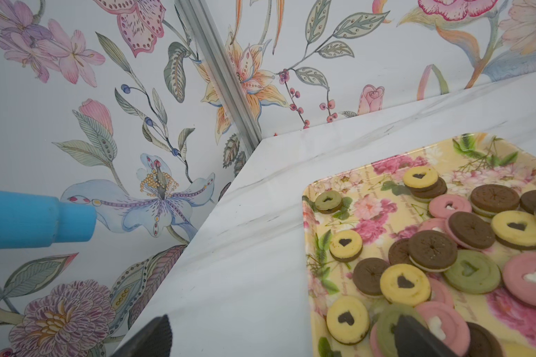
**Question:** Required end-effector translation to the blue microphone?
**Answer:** 165 millimeters left, 12 millimeters up, 62 millimeters forward

